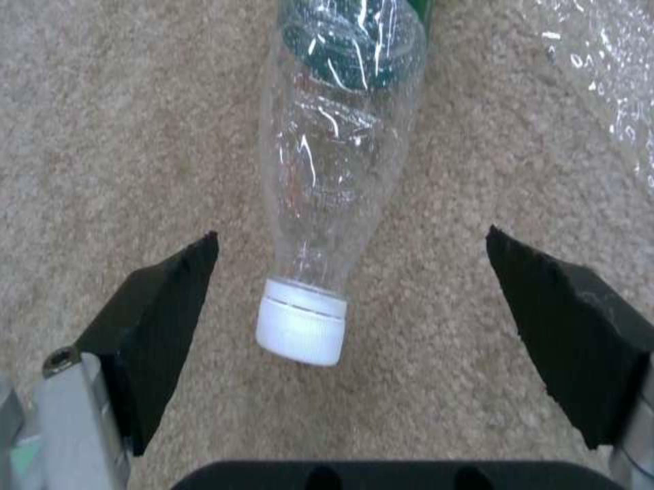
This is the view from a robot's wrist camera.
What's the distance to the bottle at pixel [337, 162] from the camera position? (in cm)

11.5 cm.

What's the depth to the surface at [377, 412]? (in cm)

14.3 cm.

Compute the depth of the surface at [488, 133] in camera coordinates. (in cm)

15.3 cm.

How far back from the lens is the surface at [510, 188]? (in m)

0.149 m.

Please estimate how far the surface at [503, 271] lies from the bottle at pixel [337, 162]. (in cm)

6.3 cm.

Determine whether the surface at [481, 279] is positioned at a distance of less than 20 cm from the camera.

Yes.

